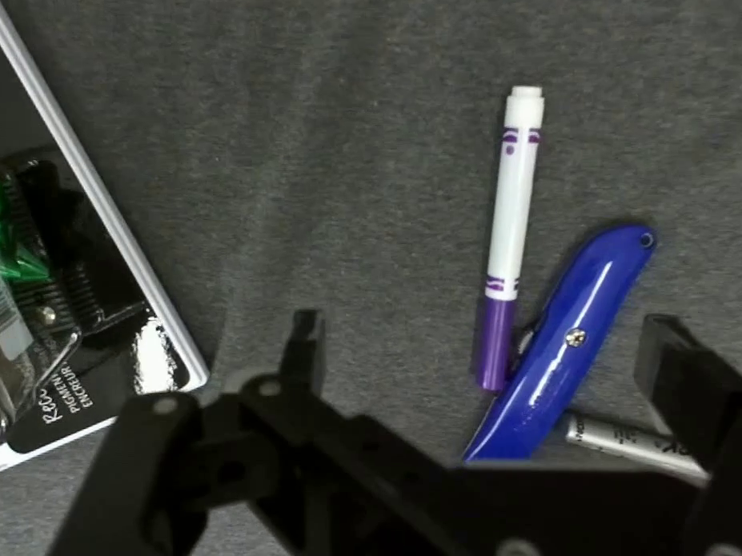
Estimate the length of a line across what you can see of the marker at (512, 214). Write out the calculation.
Physical size ≈ 13.9 cm
Endpoints: (492, 389), (527, 87)
Apparent size = sqrt((527 - 492)^2 + (389 - 87)^2) = 304 px
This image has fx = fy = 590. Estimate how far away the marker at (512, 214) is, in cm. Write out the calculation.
Distance from the camera = focal length * physical size / apparent size = 590 * 13.9 / 304 = 27.0 cm
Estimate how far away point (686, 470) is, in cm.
29.6
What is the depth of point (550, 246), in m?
0.279
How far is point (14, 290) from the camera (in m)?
0.251
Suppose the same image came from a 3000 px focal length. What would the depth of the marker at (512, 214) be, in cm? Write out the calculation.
Distance from the camera = focal length * physical size / apparent size = 3000 * 13.9 / 304 = 137.2 cm
